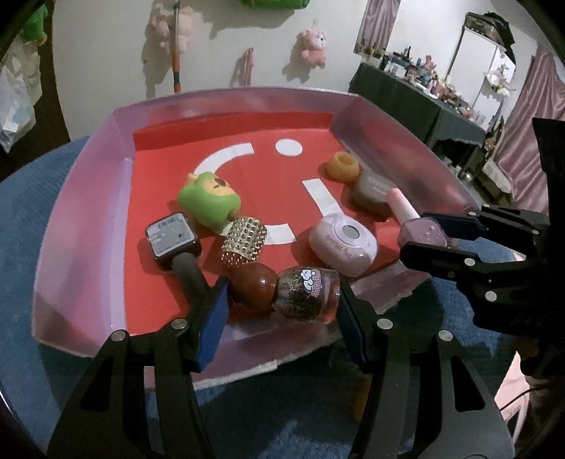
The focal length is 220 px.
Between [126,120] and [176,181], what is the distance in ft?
0.311

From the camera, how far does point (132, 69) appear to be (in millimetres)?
662

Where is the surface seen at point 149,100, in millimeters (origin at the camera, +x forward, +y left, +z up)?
(167, 134, 129)

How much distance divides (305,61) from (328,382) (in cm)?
140.0

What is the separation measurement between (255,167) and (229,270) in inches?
4.61

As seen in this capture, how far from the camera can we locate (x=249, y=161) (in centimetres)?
22.2

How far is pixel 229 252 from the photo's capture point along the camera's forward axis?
0.426 feet

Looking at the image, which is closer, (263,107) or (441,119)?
(263,107)

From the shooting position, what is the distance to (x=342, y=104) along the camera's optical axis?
258 millimetres

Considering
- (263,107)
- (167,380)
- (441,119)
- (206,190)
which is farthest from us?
(441,119)

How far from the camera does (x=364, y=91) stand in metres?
1.170

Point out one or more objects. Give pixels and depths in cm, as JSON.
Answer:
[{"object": "gold studded cylinder", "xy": [244, 242], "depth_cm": 13.3}, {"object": "black square-headed brush", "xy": [175, 244], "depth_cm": 12.7}, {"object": "round brown cap", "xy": [254, 286], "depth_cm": 10.1}]

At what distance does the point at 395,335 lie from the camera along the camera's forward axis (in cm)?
6.5

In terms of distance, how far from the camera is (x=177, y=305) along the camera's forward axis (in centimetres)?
12.2

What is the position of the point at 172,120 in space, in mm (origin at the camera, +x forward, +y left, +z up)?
(197, 117, 114)

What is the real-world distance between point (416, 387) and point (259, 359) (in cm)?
12.1

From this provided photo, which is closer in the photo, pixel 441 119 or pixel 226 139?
pixel 226 139

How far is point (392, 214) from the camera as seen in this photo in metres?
0.193
